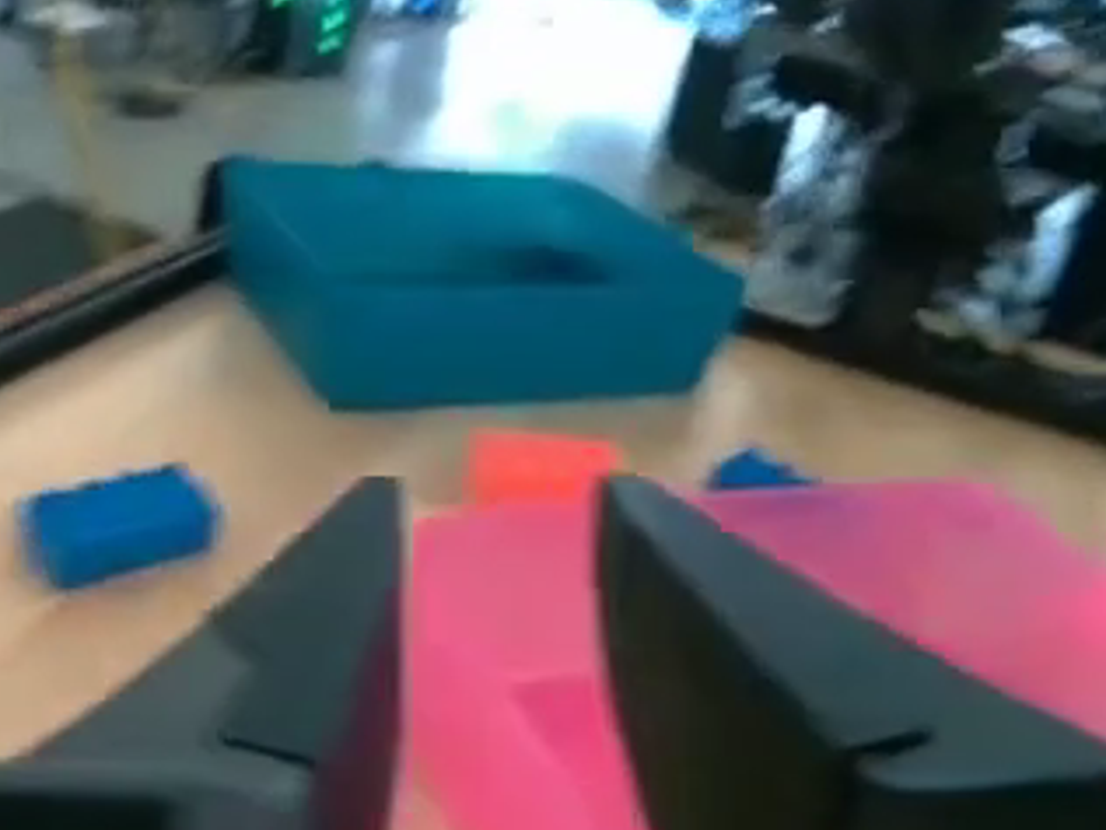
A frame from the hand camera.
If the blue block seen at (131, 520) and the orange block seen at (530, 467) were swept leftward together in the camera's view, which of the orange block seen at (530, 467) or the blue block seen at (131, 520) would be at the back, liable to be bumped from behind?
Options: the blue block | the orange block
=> the orange block
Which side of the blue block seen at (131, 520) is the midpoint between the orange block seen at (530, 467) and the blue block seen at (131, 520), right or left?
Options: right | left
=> right
